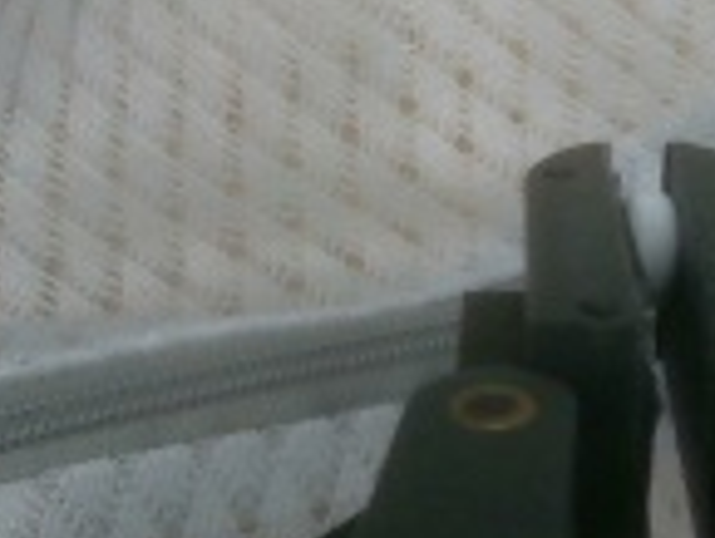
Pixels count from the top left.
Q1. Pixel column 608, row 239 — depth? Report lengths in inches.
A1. Approximately 3.3 in.

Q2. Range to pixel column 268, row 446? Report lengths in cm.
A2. Approximately 10.6 cm.

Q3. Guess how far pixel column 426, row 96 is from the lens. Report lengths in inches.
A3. Approximately 5.1 in.

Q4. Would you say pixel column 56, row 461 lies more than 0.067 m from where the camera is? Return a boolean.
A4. True

